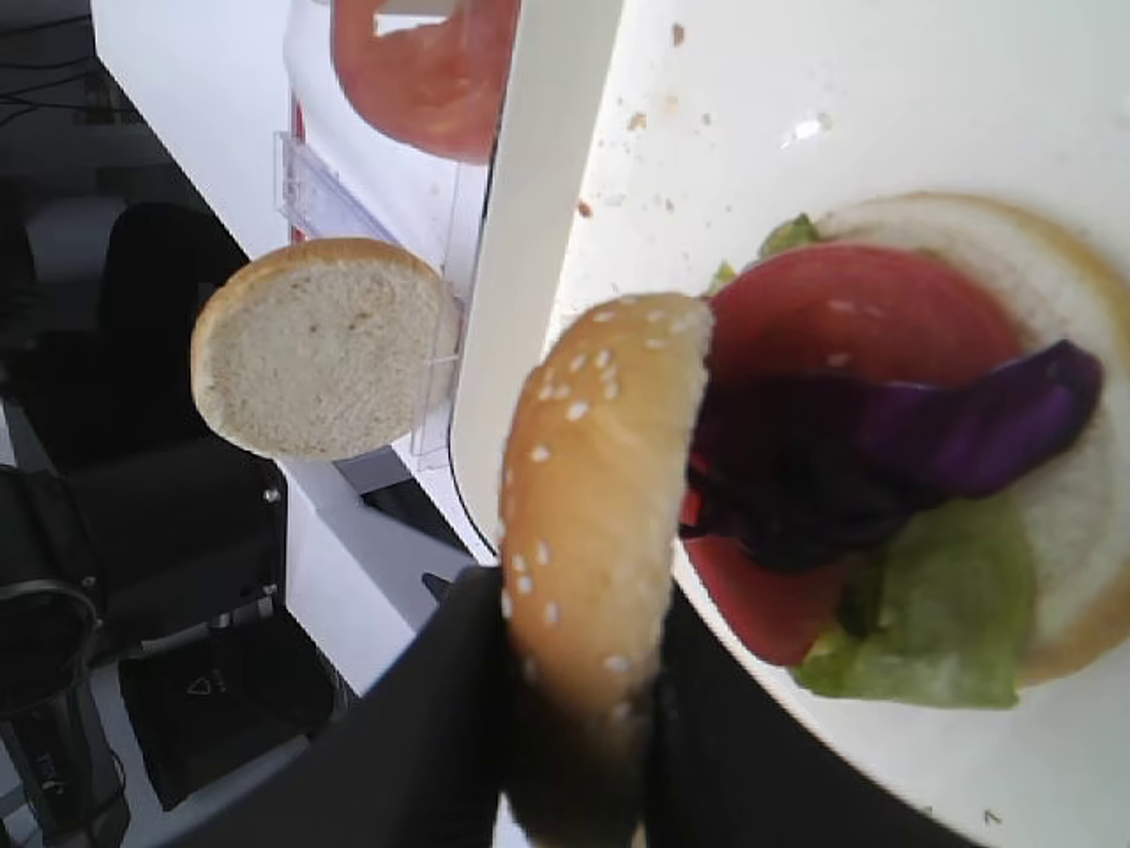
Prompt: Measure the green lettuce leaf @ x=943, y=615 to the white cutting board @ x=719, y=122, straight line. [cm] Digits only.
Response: 11.2

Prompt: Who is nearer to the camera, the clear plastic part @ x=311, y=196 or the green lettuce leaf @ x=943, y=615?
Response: green lettuce leaf

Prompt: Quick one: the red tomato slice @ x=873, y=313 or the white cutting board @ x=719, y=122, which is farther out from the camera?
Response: white cutting board

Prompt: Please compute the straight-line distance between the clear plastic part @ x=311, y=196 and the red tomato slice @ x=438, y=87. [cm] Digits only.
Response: 16.4

